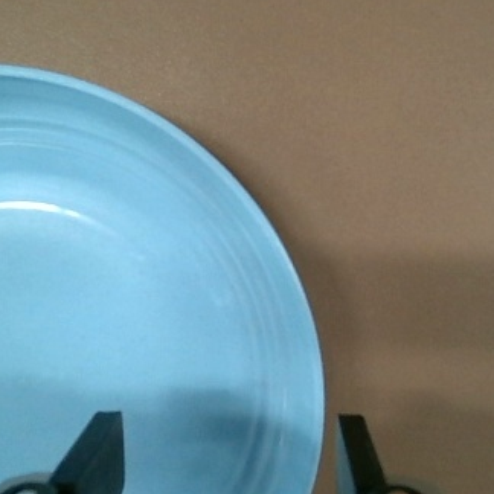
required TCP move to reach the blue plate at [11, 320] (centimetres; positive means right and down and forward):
-7.4, -2.7, 3.1
